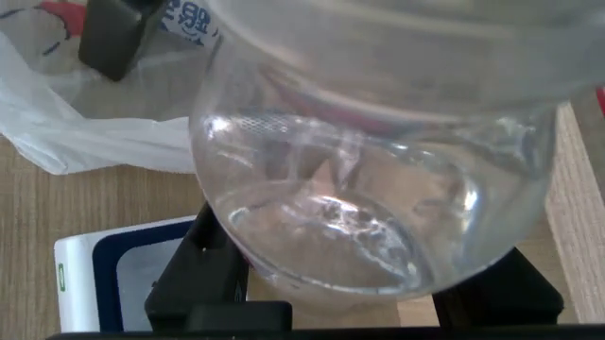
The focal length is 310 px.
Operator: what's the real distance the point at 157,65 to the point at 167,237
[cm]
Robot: 17.1 centimetres.
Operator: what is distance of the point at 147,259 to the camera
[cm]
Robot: 20.5 centimetres.
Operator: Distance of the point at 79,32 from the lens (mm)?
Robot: 252 millimetres.
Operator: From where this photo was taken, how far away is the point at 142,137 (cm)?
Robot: 19.7 centimetres.
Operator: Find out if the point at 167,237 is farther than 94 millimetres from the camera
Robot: Yes.
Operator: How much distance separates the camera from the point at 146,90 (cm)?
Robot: 28.0 centimetres.
